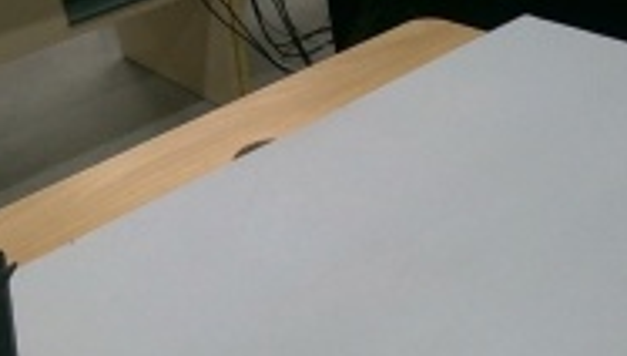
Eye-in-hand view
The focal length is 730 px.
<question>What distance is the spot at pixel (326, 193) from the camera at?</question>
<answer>41.0 cm</answer>
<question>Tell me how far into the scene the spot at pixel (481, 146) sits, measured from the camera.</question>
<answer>44.0 cm</answer>
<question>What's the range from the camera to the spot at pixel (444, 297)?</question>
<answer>33.3 cm</answer>
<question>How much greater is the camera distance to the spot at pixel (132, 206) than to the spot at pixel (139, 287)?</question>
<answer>9.9 cm</answer>
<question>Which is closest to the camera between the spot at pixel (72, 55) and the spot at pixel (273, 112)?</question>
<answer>the spot at pixel (273, 112)</answer>
